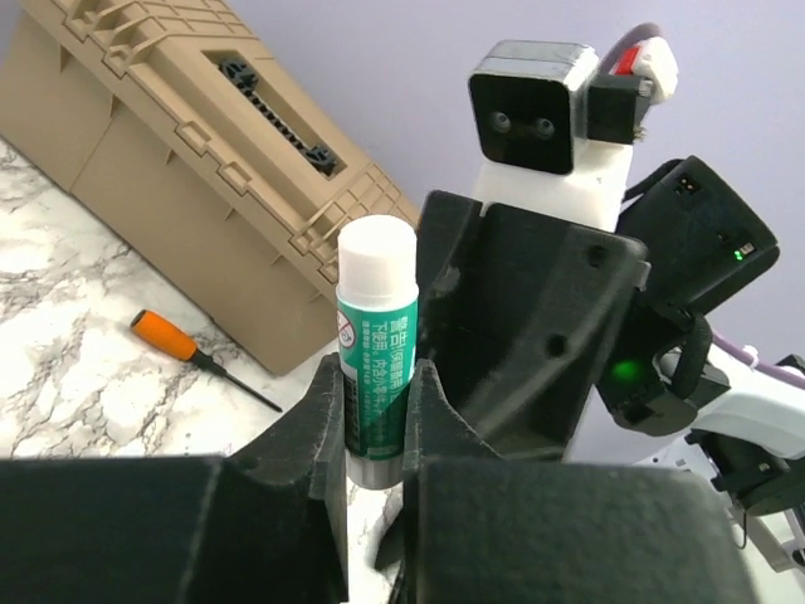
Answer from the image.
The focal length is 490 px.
> The green-and-white glue stick less wide than 3 cm? Write 1 for yes and 0 for no.
1
> The orange-handled screwdriver and the green-and-white glue stick: which is further from the camera?
the orange-handled screwdriver
